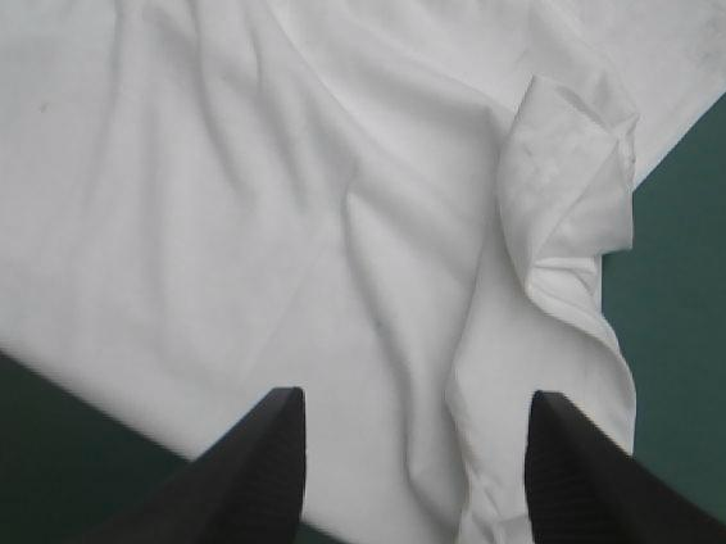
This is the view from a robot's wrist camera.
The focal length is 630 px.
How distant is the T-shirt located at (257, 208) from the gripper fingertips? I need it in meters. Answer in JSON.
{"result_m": 0.202}
